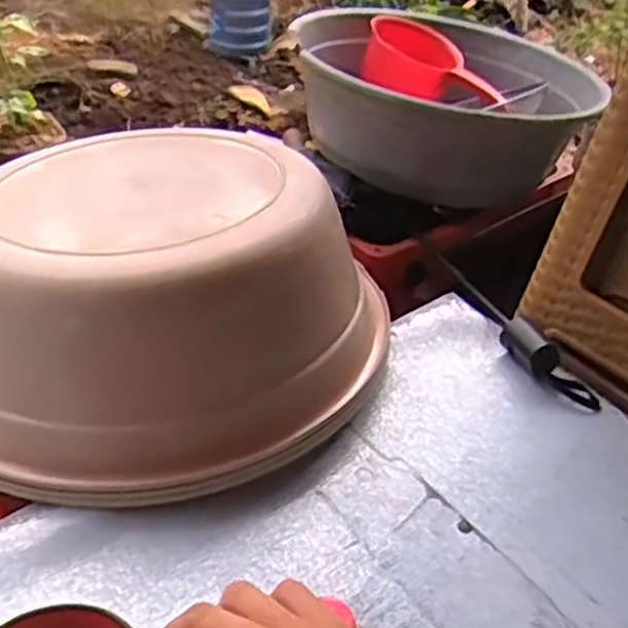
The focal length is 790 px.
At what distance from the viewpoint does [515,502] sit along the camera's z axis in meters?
0.618

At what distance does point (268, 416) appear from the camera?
62.3cm

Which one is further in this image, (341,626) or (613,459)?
(613,459)

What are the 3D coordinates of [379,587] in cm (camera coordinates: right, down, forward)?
(4.6, 19.2, 55.5)

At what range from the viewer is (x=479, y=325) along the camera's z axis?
76.1 centimetres

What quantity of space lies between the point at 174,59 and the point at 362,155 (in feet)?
6.748

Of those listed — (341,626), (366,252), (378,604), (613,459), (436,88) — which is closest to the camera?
(341,626)

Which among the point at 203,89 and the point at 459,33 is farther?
the point at 203,89

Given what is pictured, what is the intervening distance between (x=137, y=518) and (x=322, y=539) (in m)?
0.136

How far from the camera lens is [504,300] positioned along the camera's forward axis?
39.74 inches

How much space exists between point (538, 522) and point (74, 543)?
1.133 ft

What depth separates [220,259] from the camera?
23.06 inches

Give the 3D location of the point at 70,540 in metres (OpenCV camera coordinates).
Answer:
(-0.173, 0.160, 0.564)

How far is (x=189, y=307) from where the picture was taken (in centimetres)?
59.8

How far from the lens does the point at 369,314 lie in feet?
2.321

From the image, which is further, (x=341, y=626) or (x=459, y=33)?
(x=459, y=33)

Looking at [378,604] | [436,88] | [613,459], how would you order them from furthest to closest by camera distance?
[436,88], [613,459], [378,604]

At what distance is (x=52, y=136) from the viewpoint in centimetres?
224.9

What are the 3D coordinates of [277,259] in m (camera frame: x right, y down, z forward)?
(-0.028, -0.041, 0.596)

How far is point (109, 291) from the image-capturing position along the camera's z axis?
1.931ft

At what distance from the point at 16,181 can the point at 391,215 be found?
17.68 inches

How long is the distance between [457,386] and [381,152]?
34.5 centimetres

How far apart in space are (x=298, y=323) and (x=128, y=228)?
152mm
